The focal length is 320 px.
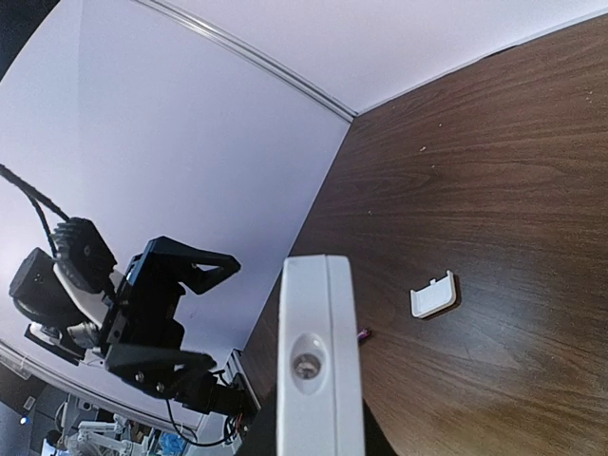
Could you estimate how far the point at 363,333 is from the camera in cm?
40.0

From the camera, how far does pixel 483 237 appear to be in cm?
30.8

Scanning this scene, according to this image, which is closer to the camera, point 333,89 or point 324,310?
point 324,310

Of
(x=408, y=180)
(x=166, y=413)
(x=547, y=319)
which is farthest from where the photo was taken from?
(x=166, y=413)

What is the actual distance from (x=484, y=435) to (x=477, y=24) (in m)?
0.561

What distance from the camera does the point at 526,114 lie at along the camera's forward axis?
31.2 centimetres

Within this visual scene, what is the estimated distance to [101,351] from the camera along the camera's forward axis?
0.660 ft

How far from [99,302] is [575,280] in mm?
387

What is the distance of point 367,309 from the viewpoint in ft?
1.395

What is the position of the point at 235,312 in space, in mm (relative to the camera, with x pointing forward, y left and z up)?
(780, 185, -216)

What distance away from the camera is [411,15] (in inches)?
18.30

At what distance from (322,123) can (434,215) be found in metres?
0.556

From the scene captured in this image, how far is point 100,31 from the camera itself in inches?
24.95

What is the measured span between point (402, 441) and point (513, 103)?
1.375 ft

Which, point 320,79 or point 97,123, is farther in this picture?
point 320,79

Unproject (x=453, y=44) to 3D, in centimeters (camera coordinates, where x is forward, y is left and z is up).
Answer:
(47.6, -26.0, 32.6)

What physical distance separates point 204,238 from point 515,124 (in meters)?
0.680

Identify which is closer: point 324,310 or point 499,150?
point 324,310

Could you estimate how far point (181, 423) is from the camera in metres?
0.738

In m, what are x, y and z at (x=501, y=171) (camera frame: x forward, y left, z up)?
(0.321, -0.220, 0.062)

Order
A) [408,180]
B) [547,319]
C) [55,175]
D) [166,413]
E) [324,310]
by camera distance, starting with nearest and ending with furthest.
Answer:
[324,310] < [547,319] < [408,180] < [55,175] < [166,413]

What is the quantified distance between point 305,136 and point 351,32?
1.067ft

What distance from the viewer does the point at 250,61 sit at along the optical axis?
31.15 inches
